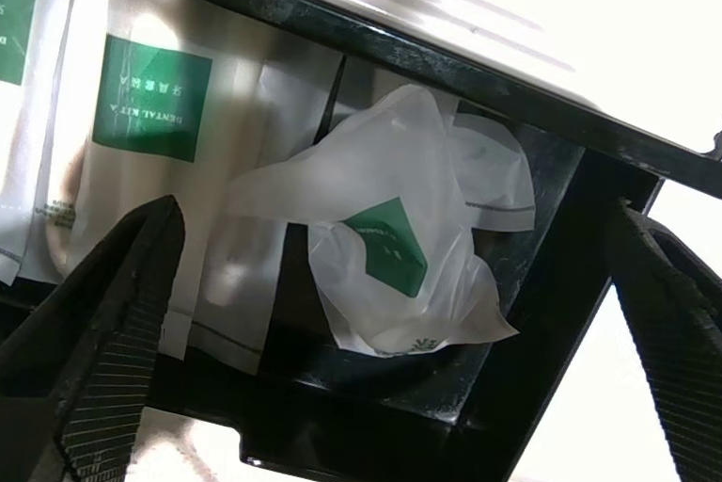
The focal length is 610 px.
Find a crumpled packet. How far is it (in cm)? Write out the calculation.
Position in the image: (400, 236)
Opposite edges: (325, 137), (399, 354)
Span in the image = sqrt((399 - 325)^2 + (354 - 137)^2) = 229 px
True span: about 6.7 cm
Distance = focal length * true span / span in the image = 610 * 6.7 / 229 = 17.8 cm
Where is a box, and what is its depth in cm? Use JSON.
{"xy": [390, 463], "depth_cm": 18.6}
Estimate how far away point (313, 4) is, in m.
0.119
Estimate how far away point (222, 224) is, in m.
0.175
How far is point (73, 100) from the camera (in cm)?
16.3
